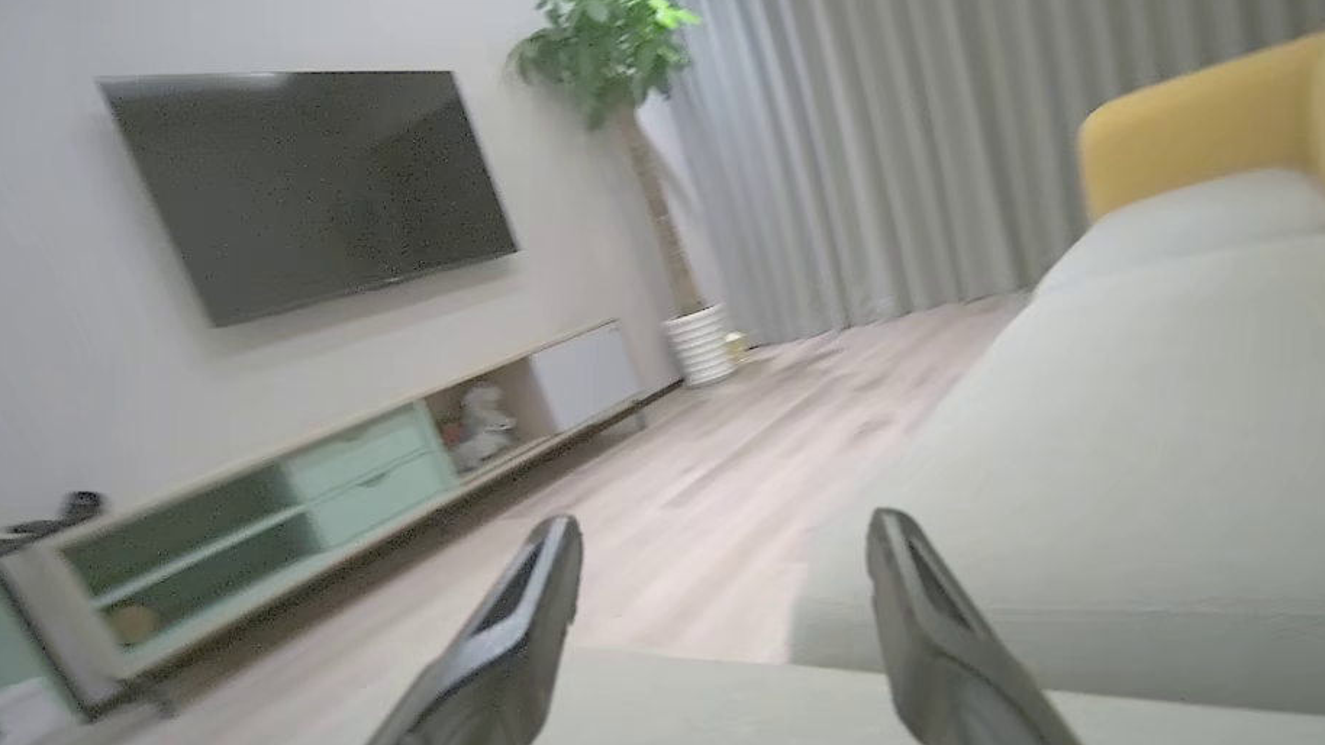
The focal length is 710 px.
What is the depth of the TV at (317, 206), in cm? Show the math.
True span ≈ 75.5 cm
Edges: (284, 72), (340, 294)
Span in the image = √((340 − 284)² + (294 − 72)²) = 229 px
Distance = focal length × true span / span in the image = 710 × 75.5 / 229 = 234.1 cm
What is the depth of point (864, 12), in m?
3.35
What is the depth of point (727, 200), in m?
4.12
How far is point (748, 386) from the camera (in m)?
3.35
